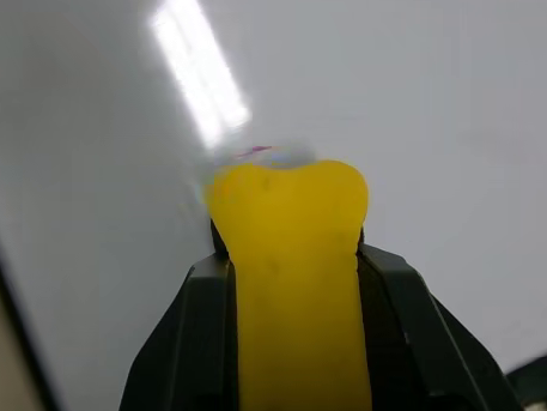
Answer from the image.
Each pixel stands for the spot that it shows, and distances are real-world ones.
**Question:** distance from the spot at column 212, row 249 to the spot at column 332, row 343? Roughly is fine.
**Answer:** Around 4 cm.

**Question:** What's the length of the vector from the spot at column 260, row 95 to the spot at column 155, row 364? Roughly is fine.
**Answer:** Around 8 cm.

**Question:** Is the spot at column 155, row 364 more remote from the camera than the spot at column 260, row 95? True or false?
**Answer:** False.

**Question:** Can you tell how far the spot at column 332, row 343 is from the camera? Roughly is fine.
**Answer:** Around 8 cm.

